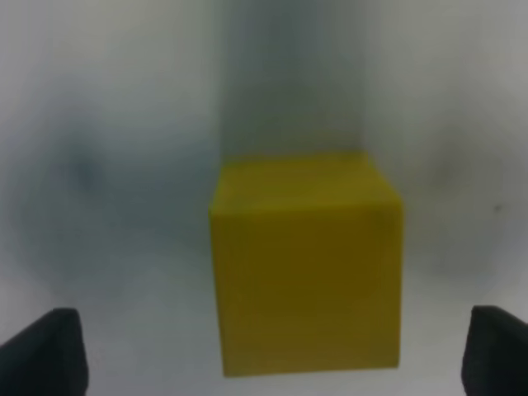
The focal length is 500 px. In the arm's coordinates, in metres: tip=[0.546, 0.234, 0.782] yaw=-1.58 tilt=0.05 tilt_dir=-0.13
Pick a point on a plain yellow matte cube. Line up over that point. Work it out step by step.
Plain yellow matte cube: pixel (305, 264)
Spot straight below the gripper: (282, 323)
Gap right in the picture ≈ 0.005 m
Gap up in the picture ≈ 0.022 m
Picture right, in the arm's axes = (cos(yaw), sin(yaw)) = (cos(-1.58), sin(-1.58)) = (-0.009, -1.000)
Picture up, in the arm's axes = (-sin(yaw), cos(yaw)) = (1.000, -0.009)
Move = gap right × picture right + gap up × picture up = 0.005 × (-0.009, -1.000) + 0.022 × (1.000, -0.009) = (0.022, -0.005) m
New position = tip + move = (0.546, 0.234) + (0.022, -0.005) = (0.568, 0.229) m
Length of the move = √(0.022² + (-0.005)²) = 0.023 m
Already lined up (within 0.02 m)? 0.023 ≥ 0.02, so no
